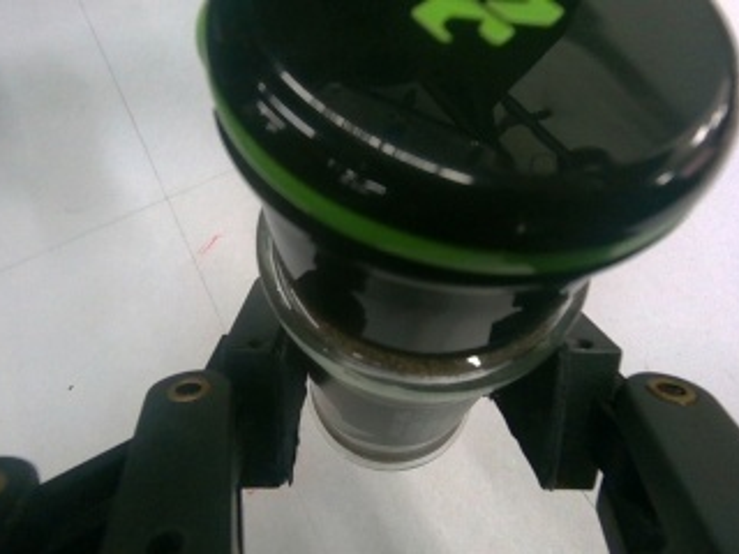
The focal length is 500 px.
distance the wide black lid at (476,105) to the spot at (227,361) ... 50 millimetres
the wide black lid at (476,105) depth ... 45 millimetres
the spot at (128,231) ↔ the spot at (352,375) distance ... 222 millimetres
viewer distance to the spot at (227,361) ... 73 millimetres
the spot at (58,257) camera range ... 246 millimetres
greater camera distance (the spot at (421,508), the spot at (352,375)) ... The spot at (421,508)
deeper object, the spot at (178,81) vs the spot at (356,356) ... The spot at (178,81)
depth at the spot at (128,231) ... 252 millimetres
